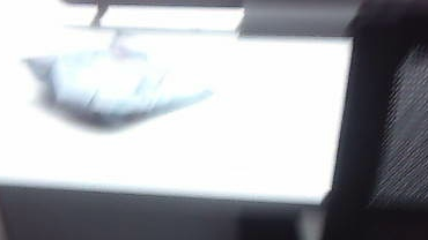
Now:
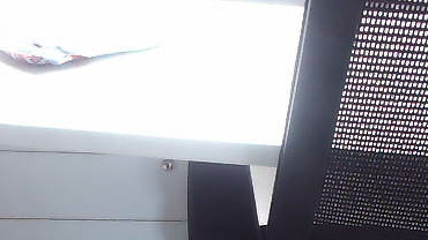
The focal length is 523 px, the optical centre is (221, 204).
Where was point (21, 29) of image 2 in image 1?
[85, 85]
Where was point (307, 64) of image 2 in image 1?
[346, 145]
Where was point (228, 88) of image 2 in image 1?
[274, 136]
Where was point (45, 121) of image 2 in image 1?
[110, 179]
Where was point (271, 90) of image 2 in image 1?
[314, 137]
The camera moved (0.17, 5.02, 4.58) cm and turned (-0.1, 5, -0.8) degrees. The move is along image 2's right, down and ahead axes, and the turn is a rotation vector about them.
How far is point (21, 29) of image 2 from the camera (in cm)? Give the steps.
Match in image 1: (85, 85)
Lens distortion: small
Without the rotation = (85, 85) rotated by (0.1, -5, 0.8) degrees = (37, 79)
Parallax in y = 79 - 29 = 50 px
Pixels from centre = 79 - 204 = -125 px
Depth = (focal length * move down - pixels from centre * move ahead) / parallax = (523 * 5.02 - (-125) * 4.58) / 50 = (2625.46 - (-572.5)) / 50 = 3197.96 / 50 = 64.0 cm
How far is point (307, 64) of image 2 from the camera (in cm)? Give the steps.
Match in image 1: (346, 145)
Lens distortion: small
Without the rotation = (346, 145) rotated by (0.1, -5, 0.8) degrees = (299, 146)
Parallax in y = 146 - 64 = 82 px
Pixels from centre = 146 - 204 = -58 px
Depth = (focal length * move down - pixels from centre * move ahead) / parallax = (523 * 5.02 - (-58) * 4.58) / 82 = (2625.46 - (-265.64)) / 82 = 2891.1 / 82 = 35.3 cm
